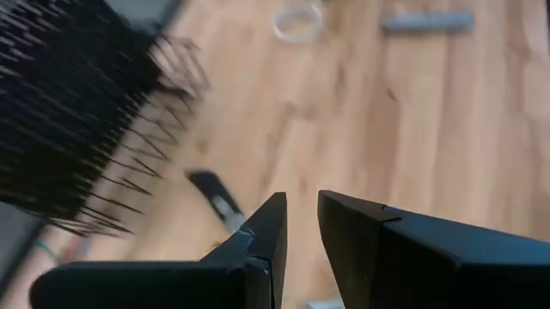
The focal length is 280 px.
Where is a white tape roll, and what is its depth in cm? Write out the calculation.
Pixel: (301, 38)
Endpoints: (273, 23), (322, 23)
Size in the image = 322 - 273 = 49 px
Physical size ≈ 9.8 cm
Depth = focal length * physical size / size in the image = 280 * 9.8 / 49 = 56.0 cm
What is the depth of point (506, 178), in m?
0.36
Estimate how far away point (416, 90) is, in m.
0.44
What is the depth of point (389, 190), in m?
0.38
